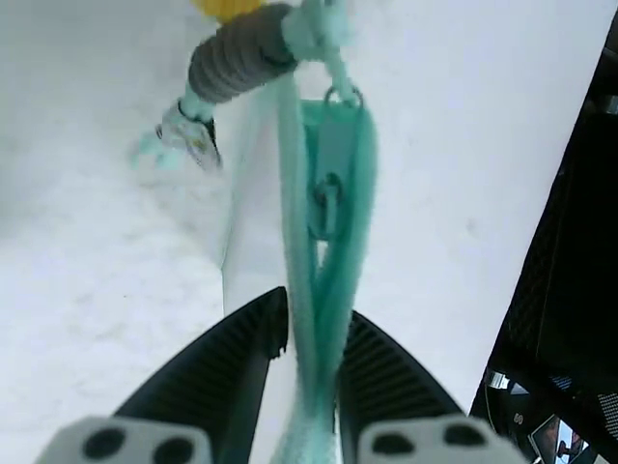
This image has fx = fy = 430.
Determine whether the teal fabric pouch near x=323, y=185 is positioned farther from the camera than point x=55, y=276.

no

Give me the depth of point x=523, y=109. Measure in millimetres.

451 millimetres

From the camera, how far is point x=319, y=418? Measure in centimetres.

11 centimetres

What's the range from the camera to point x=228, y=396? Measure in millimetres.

91 millimetres

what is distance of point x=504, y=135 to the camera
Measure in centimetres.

45 centimetres

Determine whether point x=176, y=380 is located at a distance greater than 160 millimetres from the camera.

no

